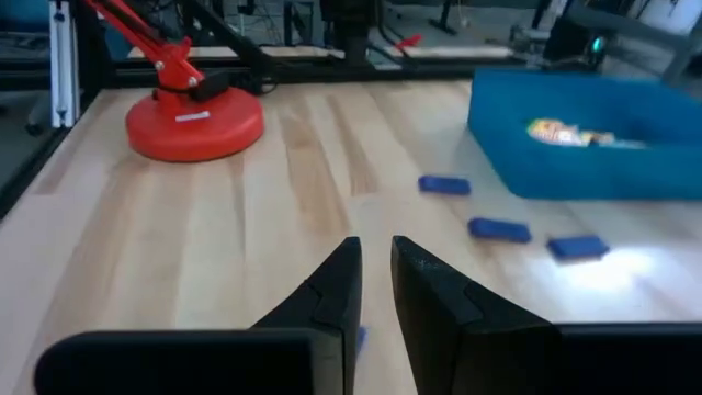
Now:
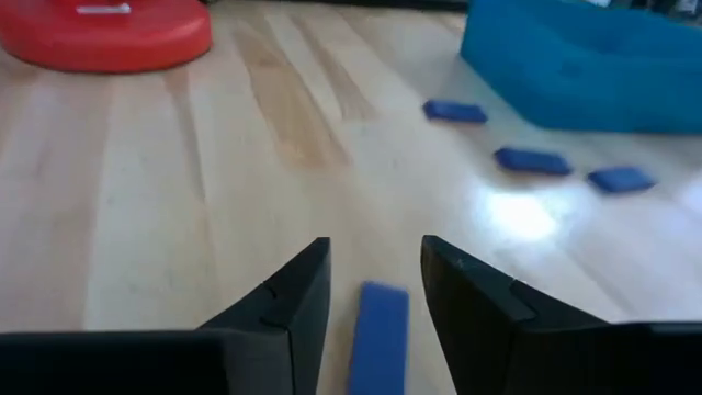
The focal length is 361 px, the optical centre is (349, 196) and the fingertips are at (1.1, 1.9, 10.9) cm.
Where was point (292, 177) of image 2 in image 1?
[306, 241]
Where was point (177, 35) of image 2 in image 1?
[238, 131]
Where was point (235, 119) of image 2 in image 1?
[272, 194]
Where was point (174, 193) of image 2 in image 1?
[227, 253]
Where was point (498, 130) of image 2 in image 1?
[481, 201]
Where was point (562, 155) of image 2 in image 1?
[527, 224]
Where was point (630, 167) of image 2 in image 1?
[588, 235]
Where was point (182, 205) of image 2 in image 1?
[231, 262]
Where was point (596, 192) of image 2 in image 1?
[551, 257]
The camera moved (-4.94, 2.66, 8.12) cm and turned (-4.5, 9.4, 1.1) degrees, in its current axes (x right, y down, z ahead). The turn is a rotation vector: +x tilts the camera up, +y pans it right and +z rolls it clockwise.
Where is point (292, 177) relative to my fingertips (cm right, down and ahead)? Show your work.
Same point in image 1: (306, 241)
Lens distortion: small
Without the rotation = (306, 241) rotated by (4.5, -9.4, -1.1) degrees = (245, 215)
Parallax in x = 245 - 292 = -47 px
Pixels from centre = 245 - 349 = -104 px
Depth = (focal length · move right - pixels from centre · move ahead) / parallax = (361 · (-4.94) - (-104) · 8.12) / (-47) = (-1783.34 - (-844.48)) / (-47) = -938.86 / (-47) = 20.0 cm
Right of the camera = (x - centre x) · depth / focal length = (292 - 349) · 20.0 / 361 = -3.2 cm
Down from the camera = (y - centre y) · depth / focal length = (177 - 196) · 20.0 / 361 = -1.1 cm
Offset = (right, down, depth) - fingertips = (-3.2, -1.1, 20.0) - (1.1, 1.9, 10.9) = (-4.3, -3.0, 9.1) cm
Between the fingers? no
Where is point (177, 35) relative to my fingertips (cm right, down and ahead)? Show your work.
Same point in image 1: (238, 131)
Lens distortion: small
Without the rotation = (238, 131) rotated by (4.5, -9.4, -1.1) degrees = (165, 99)
Parallax in y = 99 - 35 = 64 px
Pixels from centre = 99 - 196 = -97 px
Depth = (focal length · move down - pixels from centre · move ahead) / parallax = (361 · 2.66 - (-97) · 8.12) / 64 = (960.26 - (-787.64)) / 64 = 1747.9 / 64 = 27.3 cm
Right of the camera ≈ -13.2 cm
Down from the camera ≈ -12.4 cm
Offset = (right, down, depth) - fingertips = (-13.2, -12.4, 27.3) - (1.1, 1.9, 10.9) = (-14.3, -14.3, 16.4) cm
Between the fingers? no
